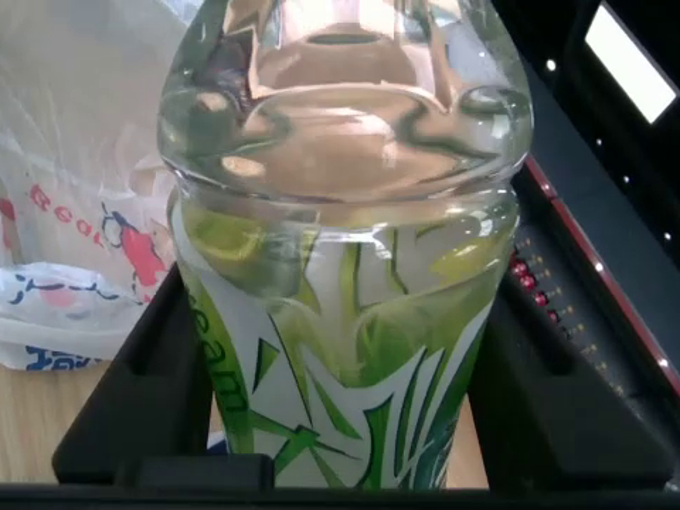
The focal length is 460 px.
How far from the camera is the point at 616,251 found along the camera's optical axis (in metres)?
2.052

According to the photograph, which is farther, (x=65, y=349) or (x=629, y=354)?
(x=629, y=354)

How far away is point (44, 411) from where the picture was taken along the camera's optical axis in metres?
0.201

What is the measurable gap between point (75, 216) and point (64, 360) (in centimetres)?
11.2

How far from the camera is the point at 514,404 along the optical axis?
8.2cm

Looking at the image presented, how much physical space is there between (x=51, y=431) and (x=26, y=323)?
0.191ft

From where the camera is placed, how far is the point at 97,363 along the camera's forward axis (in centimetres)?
23.8

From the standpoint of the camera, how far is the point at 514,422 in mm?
82

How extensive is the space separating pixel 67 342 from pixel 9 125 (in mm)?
161

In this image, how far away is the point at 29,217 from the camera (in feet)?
0.816

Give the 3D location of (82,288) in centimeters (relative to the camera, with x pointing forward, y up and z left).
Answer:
(18.2, -1.4, 10.4)

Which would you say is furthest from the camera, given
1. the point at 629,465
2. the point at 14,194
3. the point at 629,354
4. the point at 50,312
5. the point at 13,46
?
the point at 629,354

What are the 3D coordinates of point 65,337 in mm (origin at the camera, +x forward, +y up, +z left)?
(190, -35, 116)

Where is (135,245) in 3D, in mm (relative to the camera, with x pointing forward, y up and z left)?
(332, 7, 150)

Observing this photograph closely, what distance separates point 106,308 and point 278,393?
14.3cm

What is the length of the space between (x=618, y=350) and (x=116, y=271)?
78.54 inches

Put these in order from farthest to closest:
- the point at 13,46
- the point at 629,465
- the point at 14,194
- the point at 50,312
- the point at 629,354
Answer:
the point at 629,354 > the point at 13,46 > the point at 14,194 > the point at 50,312 > the point at 629,465

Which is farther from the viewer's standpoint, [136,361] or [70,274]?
[70,274]

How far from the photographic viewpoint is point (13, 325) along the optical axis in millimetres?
172

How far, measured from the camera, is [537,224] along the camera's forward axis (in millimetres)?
2125

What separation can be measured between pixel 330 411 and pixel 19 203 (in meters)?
0.248

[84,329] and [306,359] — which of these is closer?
[306,359]

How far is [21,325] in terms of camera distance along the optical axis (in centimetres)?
17.4
